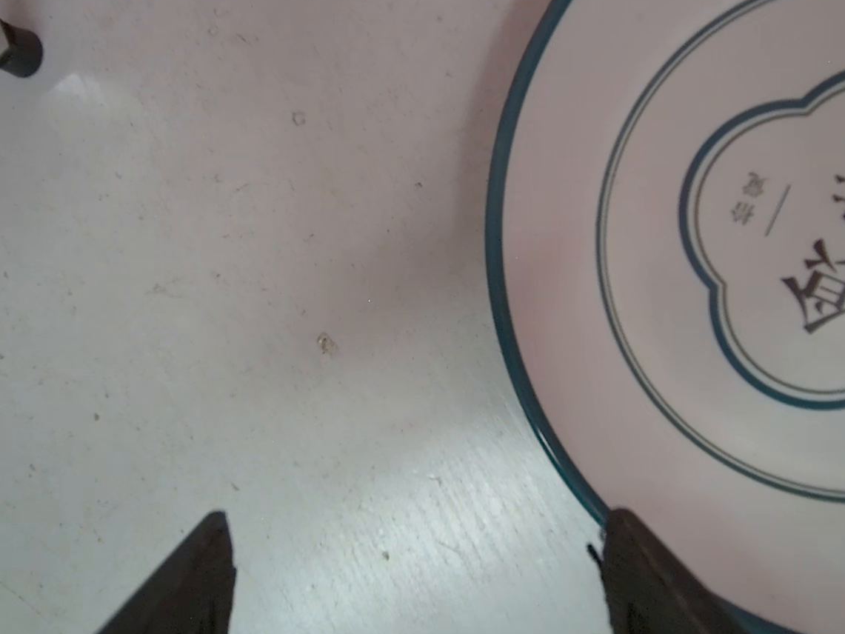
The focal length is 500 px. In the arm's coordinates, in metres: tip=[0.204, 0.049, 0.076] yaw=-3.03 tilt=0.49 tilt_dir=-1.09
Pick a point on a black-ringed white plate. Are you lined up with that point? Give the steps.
Black-ringed white plate: at (843, 242)
Going straight down, the gripper lands at: (444, 419)
Gap right in the image ≈ 0.109 m
Gap up in the image ≈ 0.052 m
Image right, in the arm's axes = (cos(yaw), sin(yaw)) = (cos(-3.03), sin(-3.03)) = (-0.994, -0.111)
Image up, in the arm's axes = (-sin(yaw), cos(yaw)) = (0.111, -0.994)
Move = gap right × image right + gap up × image up = 0.109 × (-0.994, -0.111) + 0.052 × (0.111, -0.994) = (-0.103, -0.064) m
New position = tip + move = (0.204, 0.049) + (-0.103, -0.064) = (0.101, -0.015) m
Length of the move = √((-0.103)² + (-0.064)²) = 0.121 m
Lined up (within 0.02 m)? 0.121 ≥ 0.02, so no
